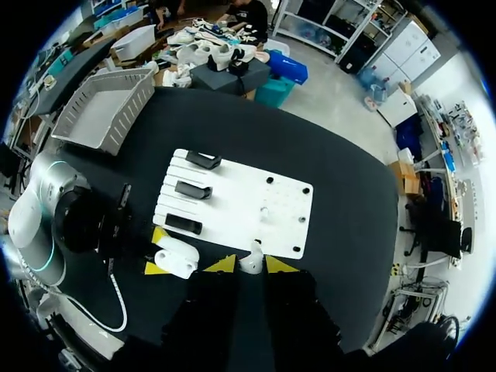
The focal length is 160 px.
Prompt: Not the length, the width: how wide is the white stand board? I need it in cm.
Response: 15.6 cm

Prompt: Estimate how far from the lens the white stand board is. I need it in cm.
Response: 30.1 cm

